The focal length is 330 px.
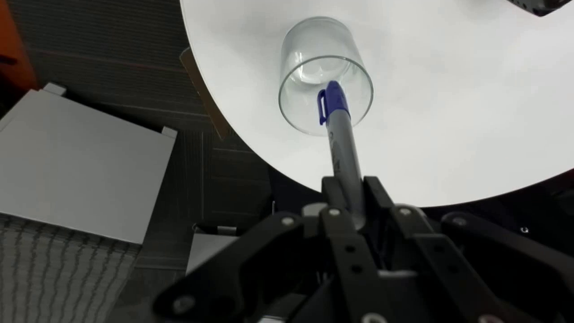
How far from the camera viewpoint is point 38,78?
3.606ft

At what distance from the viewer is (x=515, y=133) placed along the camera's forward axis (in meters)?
0.433

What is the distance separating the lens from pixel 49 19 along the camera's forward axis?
97.2 cm

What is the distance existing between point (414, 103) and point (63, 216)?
3.167ft

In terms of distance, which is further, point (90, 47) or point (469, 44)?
point (90, 47)

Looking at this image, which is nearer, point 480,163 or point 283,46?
point 283,46

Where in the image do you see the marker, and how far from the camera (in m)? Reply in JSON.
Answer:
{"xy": [343, 139], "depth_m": 0.189}

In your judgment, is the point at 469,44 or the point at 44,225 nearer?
the point at 469,44

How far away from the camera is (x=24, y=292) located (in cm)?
112.5

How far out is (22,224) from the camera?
0.878m

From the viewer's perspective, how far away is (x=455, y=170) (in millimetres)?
480

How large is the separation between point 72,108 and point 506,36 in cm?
121.7

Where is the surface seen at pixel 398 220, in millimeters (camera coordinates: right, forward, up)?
(40, 121, -21)

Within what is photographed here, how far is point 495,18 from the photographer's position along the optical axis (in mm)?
326

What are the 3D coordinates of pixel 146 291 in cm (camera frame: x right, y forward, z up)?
(-115.2, 264.6, -104.3)

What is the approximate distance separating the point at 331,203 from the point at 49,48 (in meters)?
1.235

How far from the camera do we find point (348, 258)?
0.093m

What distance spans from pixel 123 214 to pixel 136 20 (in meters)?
0.591
